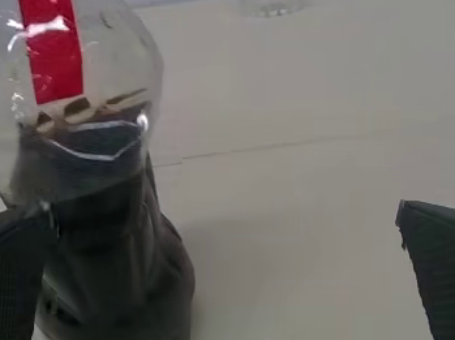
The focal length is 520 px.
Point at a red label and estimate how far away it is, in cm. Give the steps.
Location: (50, 30)
Endpoints: (23, 25), (75, 16)
Size in pixels = sqrt((75 - 23)^2 + (25 - 16)^2) = 53 px
Real size ≈ 1.2 cm
Distance = focal length * real size / size in pixels = 520 * 1.2 / 53 = 11.8 cm
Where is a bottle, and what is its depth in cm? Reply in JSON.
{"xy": [59, 64], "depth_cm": 11.9}
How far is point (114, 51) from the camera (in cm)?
12.7
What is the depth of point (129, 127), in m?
0.130
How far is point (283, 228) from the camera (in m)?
0.225
